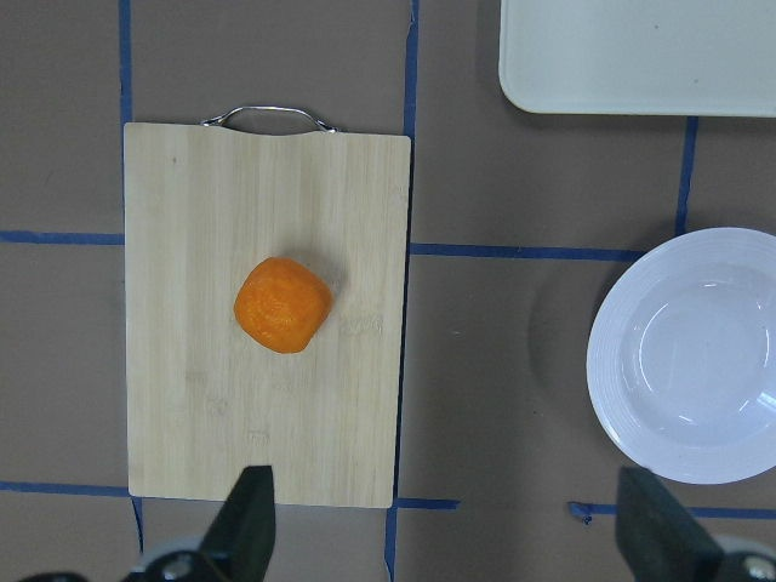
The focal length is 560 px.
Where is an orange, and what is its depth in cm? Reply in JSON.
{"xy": [284, 302], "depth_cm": 42.8}
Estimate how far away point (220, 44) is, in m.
0.470
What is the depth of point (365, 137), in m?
0.473
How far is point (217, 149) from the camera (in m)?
0.476
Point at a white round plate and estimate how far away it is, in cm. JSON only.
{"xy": [683, 363], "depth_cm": 50.3}
